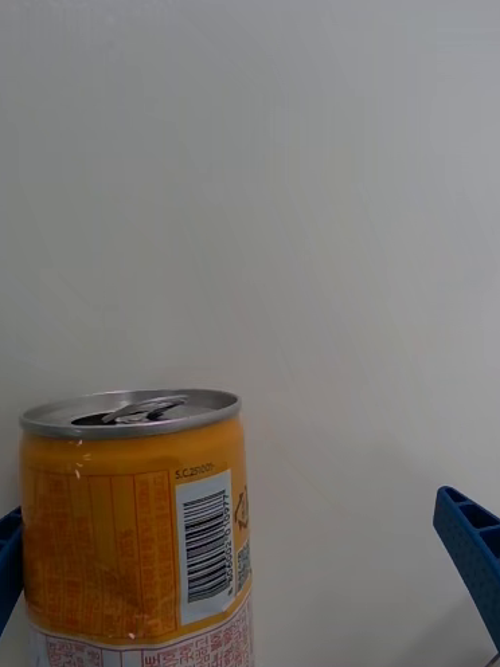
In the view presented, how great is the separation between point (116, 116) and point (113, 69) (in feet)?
0.04

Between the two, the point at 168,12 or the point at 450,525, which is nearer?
the point at 450,525

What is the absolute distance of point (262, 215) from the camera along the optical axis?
169 mm

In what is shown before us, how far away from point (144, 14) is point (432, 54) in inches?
4.11

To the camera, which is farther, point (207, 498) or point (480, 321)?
point (480, 321)

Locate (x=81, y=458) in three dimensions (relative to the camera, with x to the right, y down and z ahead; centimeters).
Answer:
(-3.4, 2.5, 10.3)

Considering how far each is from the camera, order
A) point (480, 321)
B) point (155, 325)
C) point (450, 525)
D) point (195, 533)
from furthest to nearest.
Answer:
1. point (480, 321)
2. point (155, 325)
3. point (450, 525)
4. point (195, 533)

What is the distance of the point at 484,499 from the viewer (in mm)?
208

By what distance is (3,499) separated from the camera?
0.14 meters

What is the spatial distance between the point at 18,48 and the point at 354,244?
0.12 m

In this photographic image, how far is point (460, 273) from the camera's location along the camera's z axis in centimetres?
20.1

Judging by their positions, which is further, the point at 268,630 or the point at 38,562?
the point at 268,630

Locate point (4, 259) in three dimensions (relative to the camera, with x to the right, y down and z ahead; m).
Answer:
(-0.066, -0.020, 0.140)

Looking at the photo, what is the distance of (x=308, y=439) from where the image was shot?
17.7cm

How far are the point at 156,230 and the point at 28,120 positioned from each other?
44 millimetres

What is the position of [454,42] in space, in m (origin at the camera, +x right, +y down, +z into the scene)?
(0.075, -0.107, 0.198)

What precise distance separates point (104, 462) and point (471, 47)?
199 mm

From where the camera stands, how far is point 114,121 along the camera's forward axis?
0.495 ft

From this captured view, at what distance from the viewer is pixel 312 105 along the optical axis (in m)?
0.17

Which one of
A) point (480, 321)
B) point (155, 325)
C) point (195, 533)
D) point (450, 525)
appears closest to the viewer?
point (195, 533)

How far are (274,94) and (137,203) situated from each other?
0.190 ft

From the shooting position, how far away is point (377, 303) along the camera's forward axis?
186 mm

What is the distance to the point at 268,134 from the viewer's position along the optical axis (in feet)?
0.56
